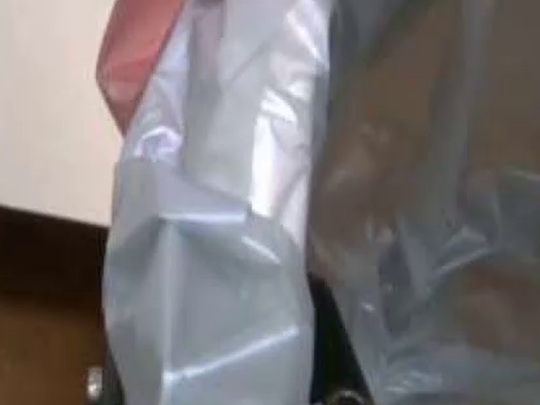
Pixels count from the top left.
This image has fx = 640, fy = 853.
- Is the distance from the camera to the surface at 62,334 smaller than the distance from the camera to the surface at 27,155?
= No
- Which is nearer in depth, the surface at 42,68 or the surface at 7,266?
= surface at 42,68
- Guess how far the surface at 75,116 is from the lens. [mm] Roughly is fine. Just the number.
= 266
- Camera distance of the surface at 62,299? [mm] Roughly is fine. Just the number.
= 601
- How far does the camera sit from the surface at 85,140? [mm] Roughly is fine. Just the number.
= 272
